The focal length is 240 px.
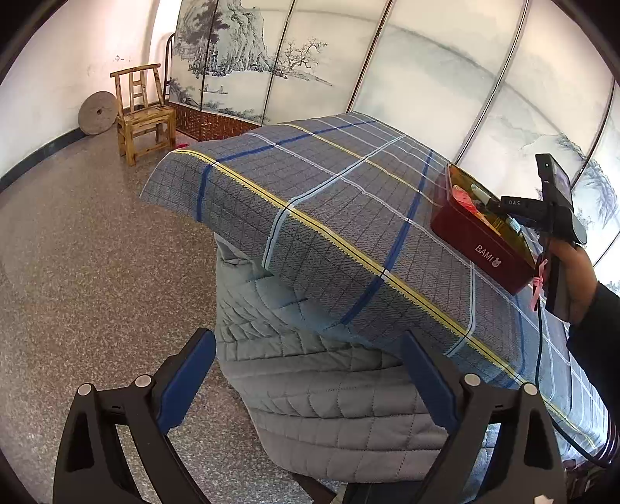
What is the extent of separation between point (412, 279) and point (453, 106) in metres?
0.877

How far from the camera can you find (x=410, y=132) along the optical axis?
2.607 feet

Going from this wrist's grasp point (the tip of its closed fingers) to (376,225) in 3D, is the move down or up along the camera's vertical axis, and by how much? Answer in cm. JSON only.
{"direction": "up", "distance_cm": 7.4}

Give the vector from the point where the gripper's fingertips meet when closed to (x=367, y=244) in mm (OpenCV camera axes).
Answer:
(53, -52, 78)

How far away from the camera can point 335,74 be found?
31.22 inches

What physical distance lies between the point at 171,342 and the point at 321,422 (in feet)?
1.947

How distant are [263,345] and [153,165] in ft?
4.774

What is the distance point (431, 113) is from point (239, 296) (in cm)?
92.5

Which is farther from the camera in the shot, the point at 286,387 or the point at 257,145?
the point at 286,387

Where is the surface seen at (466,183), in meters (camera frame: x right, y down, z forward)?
(0.325, -0.165, 0.394)

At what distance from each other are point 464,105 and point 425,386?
99.4cm

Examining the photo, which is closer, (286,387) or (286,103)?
(286,387)

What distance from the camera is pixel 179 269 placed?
84.5 centimetres

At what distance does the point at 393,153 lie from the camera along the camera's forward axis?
445 mm

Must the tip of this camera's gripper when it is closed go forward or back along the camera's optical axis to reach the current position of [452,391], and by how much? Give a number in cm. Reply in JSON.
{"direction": "back", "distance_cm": 7.1}

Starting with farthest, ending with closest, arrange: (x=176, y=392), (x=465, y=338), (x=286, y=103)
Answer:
(x=286, y=103)
(x=465, y=338)
(x=176, y=392)

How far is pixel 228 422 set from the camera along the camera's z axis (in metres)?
0.555

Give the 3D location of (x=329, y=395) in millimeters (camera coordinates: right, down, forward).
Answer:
(29, 182, 293)

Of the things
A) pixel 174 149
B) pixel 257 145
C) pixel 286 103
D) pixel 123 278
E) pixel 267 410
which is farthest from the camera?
pixel 174 149

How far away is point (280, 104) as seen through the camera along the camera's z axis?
1.041m

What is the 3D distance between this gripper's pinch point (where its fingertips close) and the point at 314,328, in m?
0.195

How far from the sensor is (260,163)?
0.847 ft

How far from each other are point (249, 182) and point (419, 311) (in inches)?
8.02

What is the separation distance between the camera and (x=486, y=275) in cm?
25.3

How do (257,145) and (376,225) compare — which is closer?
(376,225)

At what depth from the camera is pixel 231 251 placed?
343mm

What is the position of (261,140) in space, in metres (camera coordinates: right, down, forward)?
(-0.068, -0.177, 0.308)
